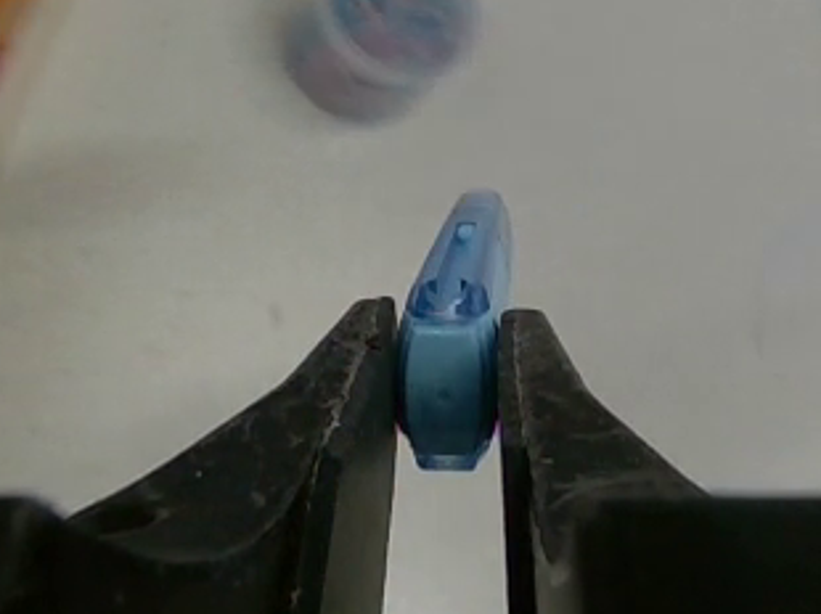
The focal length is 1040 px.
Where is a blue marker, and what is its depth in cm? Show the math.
Location: (459, 297)
Edge pixels: (401, 323), (495, 334)
Apparent size = √((495 − 401)² + (334 − 323)²) = 95 px
Actual size ≈ 1.2 cm
Distance = focal length × actual size / apparent size = 1040 × 1.2 / 95 = 13.1 cm
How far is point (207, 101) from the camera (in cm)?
38.4
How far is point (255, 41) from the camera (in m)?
0.398
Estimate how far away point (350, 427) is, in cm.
9.8
